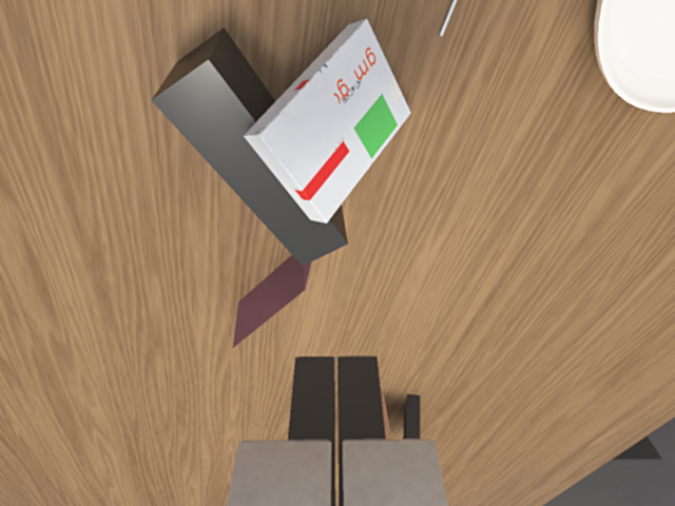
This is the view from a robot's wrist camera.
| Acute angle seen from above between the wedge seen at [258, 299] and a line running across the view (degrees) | 46° |
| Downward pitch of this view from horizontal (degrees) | 48° |
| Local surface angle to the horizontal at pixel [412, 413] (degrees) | 90° |
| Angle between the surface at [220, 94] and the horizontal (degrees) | 0° |
